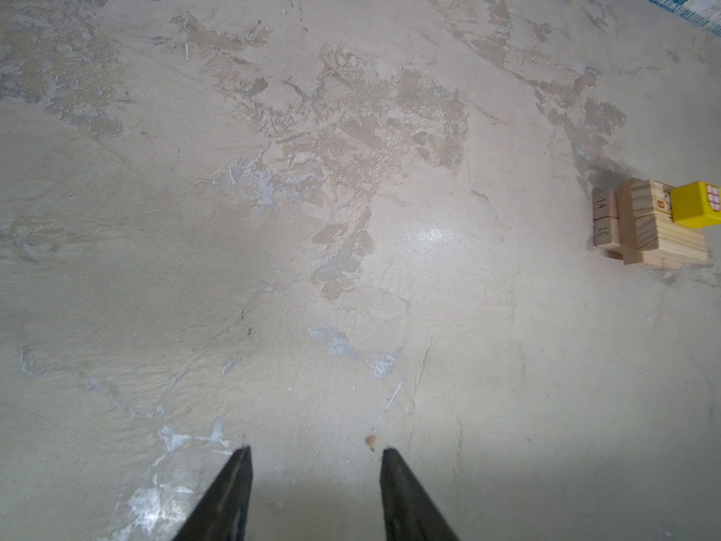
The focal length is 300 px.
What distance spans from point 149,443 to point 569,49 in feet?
1.700

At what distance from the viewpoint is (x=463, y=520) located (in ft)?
0.760

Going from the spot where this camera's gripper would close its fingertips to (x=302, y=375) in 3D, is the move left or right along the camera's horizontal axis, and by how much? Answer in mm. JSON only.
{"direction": "left", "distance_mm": 26}

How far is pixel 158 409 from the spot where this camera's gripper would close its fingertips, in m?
0.131

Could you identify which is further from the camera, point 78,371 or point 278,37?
point 278,37

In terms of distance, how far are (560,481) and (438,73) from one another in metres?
0.336

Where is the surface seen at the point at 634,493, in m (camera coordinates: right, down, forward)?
(0.223, 0.172, 0.295)

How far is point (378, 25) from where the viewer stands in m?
0.273

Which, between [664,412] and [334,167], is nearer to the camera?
[334,167]

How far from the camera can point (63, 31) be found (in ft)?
0.569

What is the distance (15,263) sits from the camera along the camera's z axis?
0.148 m

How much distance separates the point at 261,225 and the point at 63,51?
0.560ft

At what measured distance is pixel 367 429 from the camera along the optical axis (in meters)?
0.214

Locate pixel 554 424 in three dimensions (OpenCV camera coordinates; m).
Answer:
(0.153, 0.116, 0.275)

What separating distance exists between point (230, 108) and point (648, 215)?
356mm

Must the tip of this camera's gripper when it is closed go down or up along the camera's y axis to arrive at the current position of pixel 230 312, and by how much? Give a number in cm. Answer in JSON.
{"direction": "up", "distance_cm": 2.2}

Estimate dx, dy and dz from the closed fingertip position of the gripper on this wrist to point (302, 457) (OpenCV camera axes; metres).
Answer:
(-0.024, 0.064, 0.100)

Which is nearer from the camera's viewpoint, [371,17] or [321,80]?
[321,80]

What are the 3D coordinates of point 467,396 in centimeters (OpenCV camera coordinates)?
(7.9, 8.9, 24.8)

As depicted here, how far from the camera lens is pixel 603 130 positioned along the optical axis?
36.2cm

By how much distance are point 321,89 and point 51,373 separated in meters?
0.256

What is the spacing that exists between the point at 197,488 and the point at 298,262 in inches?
5.59

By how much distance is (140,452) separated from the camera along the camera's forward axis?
16.1 cm

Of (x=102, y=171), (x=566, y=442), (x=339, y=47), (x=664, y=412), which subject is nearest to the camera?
(x=102, y=171)

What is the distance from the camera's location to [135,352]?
0.166 m

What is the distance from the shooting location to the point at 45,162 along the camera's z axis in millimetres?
160

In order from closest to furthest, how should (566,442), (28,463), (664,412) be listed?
(28,463) → (566,442) → (664,412)
